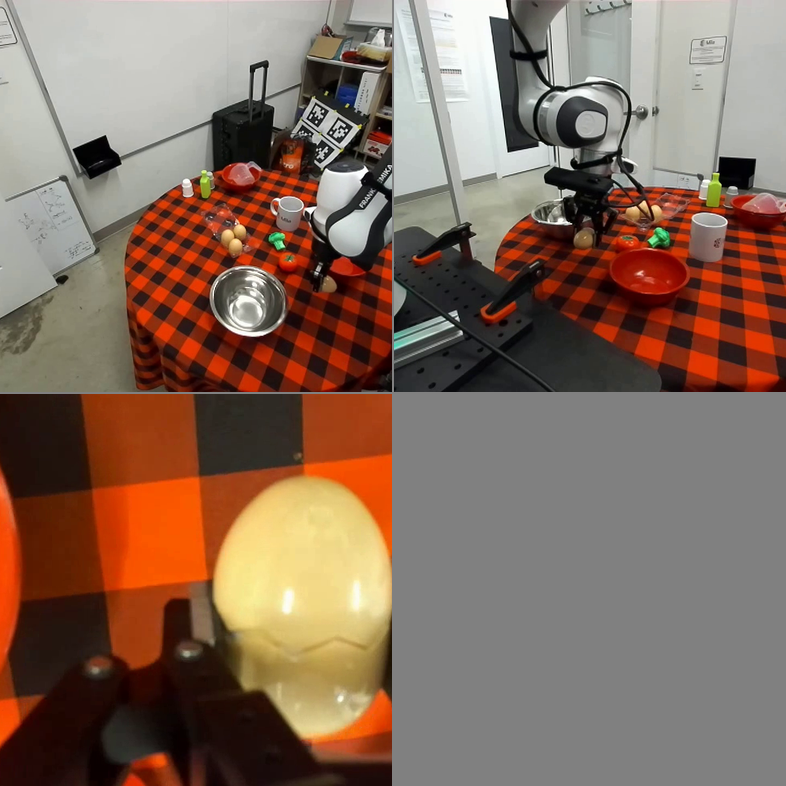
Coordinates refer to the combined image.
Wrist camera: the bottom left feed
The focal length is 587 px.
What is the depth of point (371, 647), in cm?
14.7
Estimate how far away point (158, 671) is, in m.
0.128
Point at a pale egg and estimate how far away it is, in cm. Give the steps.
Position in the image: (306, 562)
Endpoints: (274, 482), (343, 728)
Apparent span = sqrt((343 - 274)^2 + (728 - 482)^2) = 255 px
Physical span: about 6.7 cm
Distance from the camera = focal length * physical span / apparent span = 587 * 6.7 / 255 = 15.4 cm
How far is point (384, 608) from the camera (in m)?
0.148
